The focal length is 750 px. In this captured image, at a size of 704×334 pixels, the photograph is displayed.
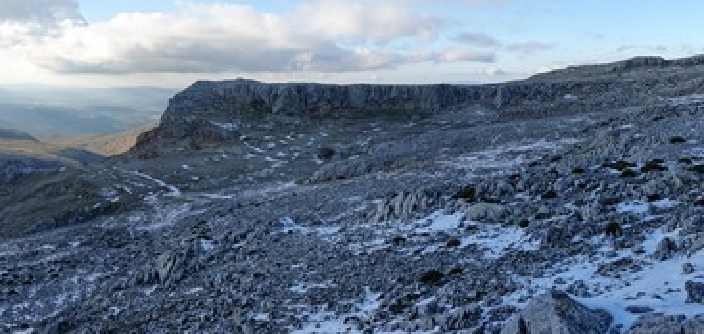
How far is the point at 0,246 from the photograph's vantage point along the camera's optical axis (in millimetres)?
56287

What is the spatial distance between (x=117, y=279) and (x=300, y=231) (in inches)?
366

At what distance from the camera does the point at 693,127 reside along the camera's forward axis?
159 ft

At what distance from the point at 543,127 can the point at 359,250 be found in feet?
137

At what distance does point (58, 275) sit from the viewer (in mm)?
42979

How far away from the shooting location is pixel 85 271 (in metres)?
43.1

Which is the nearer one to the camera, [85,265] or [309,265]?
[309,265]

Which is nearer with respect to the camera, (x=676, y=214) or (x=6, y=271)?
(x=676, y=214)

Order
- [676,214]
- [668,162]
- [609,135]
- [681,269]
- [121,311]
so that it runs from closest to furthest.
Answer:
[681,269]
[676,214]
[121,311]
[668,162]
[609,135]

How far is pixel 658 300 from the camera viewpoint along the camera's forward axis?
58.7 ft

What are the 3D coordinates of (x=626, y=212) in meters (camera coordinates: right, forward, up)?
(11.43, 30.67, -1.87)

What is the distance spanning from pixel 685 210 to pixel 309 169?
55336 mm

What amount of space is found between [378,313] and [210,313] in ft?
24.1

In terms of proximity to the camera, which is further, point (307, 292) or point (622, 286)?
point (307, 292)

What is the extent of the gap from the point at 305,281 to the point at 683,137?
28.1 m

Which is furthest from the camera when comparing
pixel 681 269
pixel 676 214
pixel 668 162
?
pixel 668 162

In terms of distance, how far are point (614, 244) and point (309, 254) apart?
14.5 meters

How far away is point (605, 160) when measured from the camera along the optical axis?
43811 millimetres

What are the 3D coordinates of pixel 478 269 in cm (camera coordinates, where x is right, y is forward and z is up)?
(466, 2752, -370)

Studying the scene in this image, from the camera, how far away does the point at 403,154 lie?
2727 inches

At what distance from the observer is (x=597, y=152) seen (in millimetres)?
47169

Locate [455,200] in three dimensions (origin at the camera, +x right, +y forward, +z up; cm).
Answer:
(541, 3871, -169)

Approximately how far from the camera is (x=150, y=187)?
79489 mm
